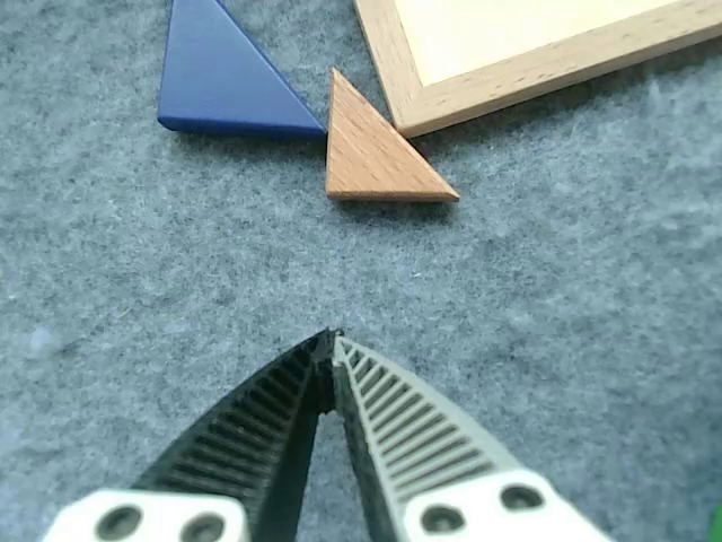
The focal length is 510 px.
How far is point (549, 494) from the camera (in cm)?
7.2
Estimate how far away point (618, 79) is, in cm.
13.3
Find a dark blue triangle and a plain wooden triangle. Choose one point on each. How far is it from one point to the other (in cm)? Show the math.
Dark blue triangle: pixel (225, 73), depth ≈ 13.7 cm
Plain wooden triangle: pixel (371, 155), depth ≈ 13.0 cm
Difference in the image plane ≈ 4.6 cm
Depth difference = 13.7 − 13.0 = 0.7 cm
Straight-line distance = √(difference in the image plane² + depth difference²) = √(4.6² + 0.7²) = 4.7 cm
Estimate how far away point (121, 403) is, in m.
0.143
